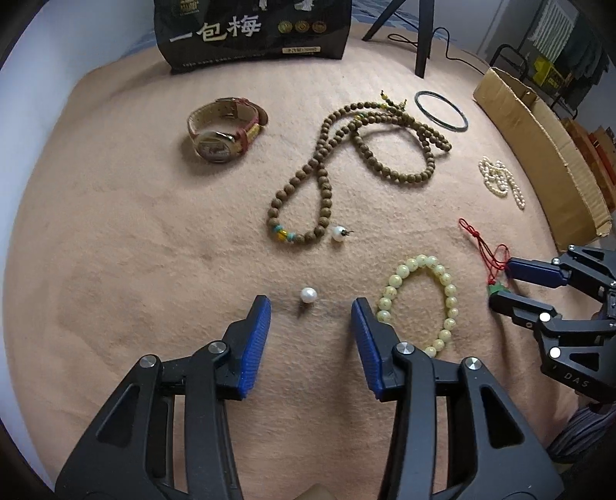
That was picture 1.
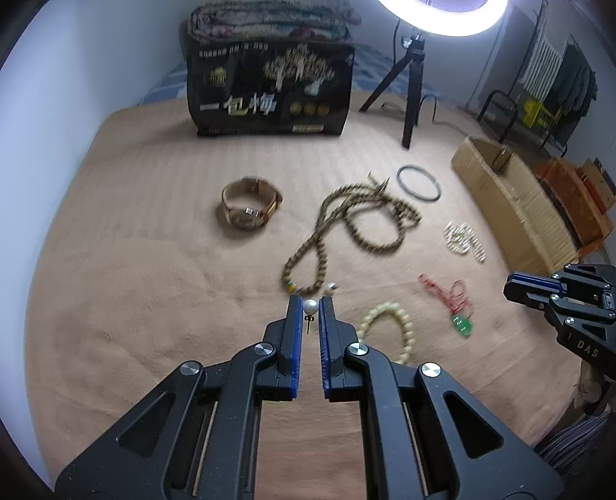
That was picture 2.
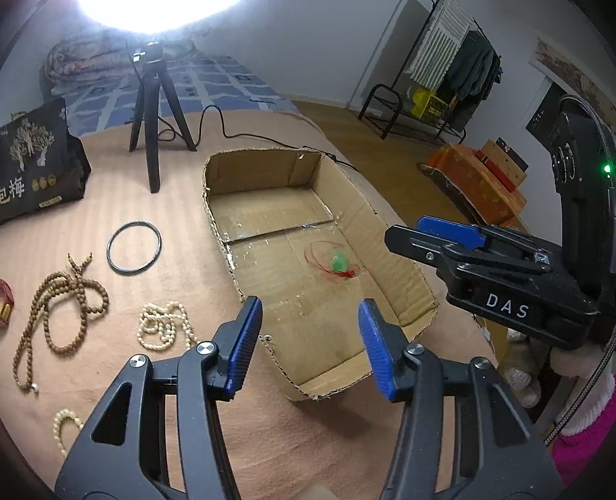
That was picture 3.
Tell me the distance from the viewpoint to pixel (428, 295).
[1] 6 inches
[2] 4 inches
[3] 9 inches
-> 3
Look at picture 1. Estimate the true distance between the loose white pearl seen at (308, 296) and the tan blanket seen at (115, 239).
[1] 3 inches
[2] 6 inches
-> 2
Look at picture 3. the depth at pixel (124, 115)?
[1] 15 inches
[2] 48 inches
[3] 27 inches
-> 1
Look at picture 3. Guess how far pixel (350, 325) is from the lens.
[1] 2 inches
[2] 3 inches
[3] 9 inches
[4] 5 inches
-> 3
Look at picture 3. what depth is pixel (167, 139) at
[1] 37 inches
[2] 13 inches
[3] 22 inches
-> 2
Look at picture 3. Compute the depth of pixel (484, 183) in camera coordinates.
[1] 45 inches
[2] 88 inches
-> 1
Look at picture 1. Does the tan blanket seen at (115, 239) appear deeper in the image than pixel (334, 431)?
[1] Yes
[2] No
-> 1
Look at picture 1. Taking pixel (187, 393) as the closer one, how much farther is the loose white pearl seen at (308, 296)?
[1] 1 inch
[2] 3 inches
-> 2
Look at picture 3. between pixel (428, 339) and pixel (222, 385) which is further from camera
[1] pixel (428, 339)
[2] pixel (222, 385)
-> 1
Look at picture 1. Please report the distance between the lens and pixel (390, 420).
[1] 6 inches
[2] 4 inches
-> 2
